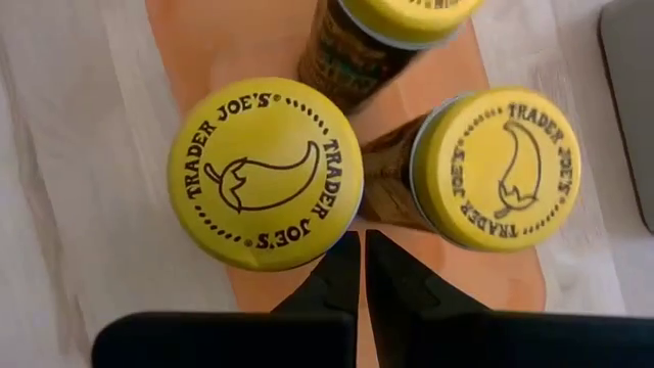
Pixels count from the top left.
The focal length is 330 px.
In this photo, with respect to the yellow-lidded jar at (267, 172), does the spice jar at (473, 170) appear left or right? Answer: Right
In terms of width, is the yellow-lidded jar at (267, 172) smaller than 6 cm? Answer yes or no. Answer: Yes
